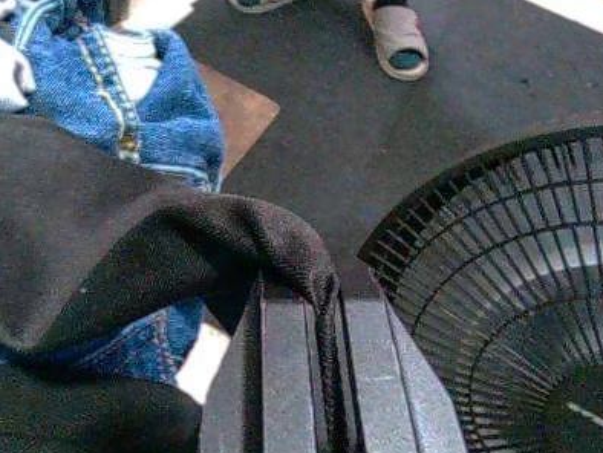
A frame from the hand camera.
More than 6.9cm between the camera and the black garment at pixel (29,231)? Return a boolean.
true

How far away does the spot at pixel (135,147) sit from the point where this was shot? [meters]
I'd estimate 0.20m.

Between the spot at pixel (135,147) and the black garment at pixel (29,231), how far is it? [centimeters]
Roughly 8cm.

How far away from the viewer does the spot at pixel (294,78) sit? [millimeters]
Roughly 1133mm.

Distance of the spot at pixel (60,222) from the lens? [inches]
Its depth is about 5in.

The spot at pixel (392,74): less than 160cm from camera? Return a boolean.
true

